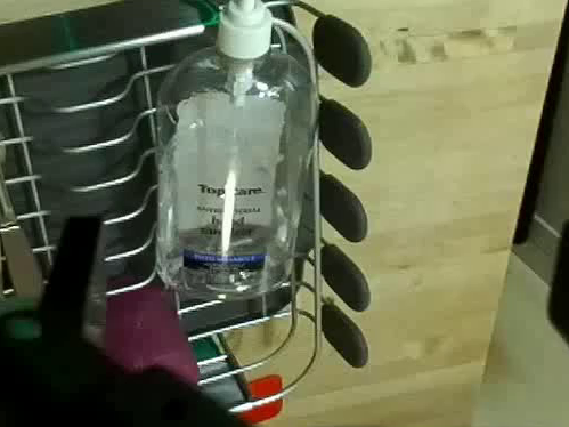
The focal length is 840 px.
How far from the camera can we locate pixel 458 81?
717 millimetres

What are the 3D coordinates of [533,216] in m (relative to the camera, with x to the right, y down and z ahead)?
(0.398, 0.002, 1.436)

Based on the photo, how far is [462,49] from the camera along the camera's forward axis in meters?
0.70

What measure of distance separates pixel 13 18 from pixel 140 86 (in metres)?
0.10

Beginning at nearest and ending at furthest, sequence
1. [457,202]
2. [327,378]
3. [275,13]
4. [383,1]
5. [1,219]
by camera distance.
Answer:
[275,13], [1,219], [383,1], [457,202], [327,378]

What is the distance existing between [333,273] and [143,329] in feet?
0.48

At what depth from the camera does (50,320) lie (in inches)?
4.58

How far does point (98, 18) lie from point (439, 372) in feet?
1.88

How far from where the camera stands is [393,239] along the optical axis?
2.575ft

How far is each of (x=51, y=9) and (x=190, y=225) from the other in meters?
0.17

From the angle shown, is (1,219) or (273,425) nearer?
(1,219)

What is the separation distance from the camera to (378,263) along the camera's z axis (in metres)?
0.79

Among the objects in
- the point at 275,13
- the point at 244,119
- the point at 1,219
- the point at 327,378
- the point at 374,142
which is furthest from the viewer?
the point at 327,378

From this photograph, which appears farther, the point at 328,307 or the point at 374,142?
the point at 374,142

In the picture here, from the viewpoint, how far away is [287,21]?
52.6 cm

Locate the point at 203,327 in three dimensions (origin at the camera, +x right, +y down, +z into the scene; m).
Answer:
(-0.067, 0.093, 0.690)

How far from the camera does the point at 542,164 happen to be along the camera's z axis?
1.39 meters

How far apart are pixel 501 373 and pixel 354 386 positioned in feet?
1.51

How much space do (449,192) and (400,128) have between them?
0.09 meters

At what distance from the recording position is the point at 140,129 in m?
0.55

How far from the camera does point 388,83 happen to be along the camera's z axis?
2.266 ft

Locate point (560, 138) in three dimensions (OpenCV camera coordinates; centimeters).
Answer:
(41.2, -11.6, 133.7)

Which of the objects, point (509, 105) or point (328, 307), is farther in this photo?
point (509, 105)
